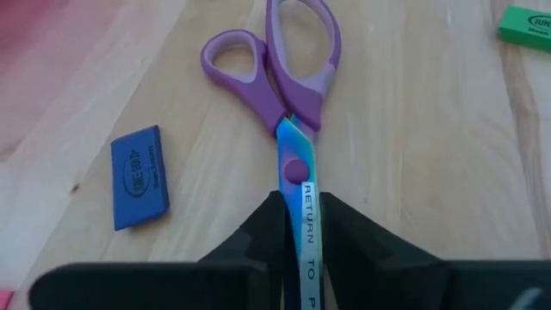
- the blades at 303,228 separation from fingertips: 0.6 inches
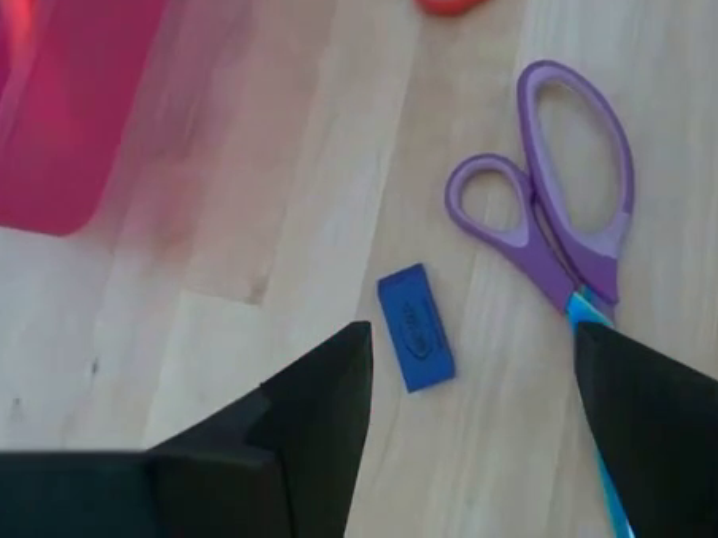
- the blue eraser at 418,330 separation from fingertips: 3.9 inches
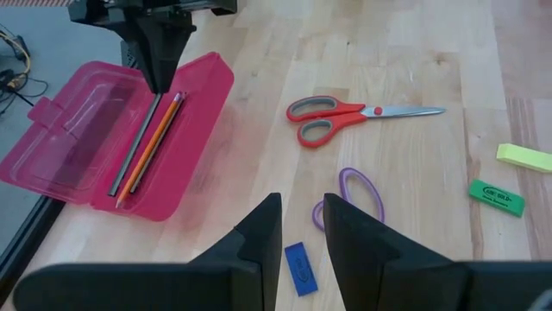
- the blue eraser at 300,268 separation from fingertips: 7.6 inches
